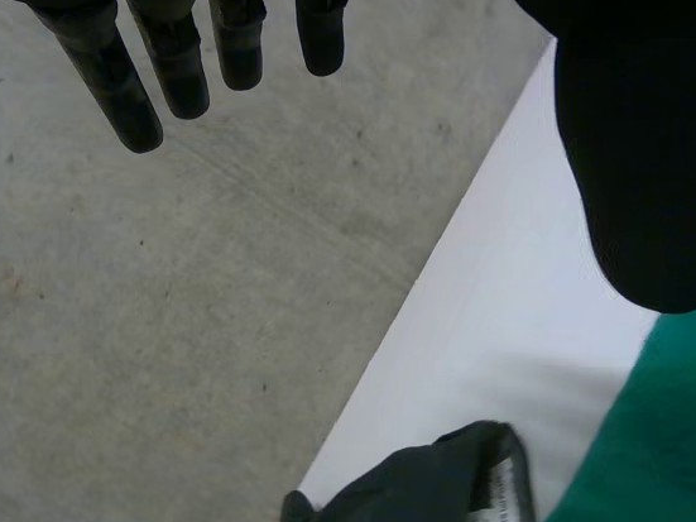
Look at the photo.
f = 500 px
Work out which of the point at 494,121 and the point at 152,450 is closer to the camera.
the point at 152,450
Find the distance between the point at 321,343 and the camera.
63.0 centimeters
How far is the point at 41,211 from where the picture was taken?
55.5 centimeters
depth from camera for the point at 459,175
69.6 centimeters
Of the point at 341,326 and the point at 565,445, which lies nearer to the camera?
the point at 565,445
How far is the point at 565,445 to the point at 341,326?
38.8 centimeters
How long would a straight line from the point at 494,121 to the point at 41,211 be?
60.1 centimeters
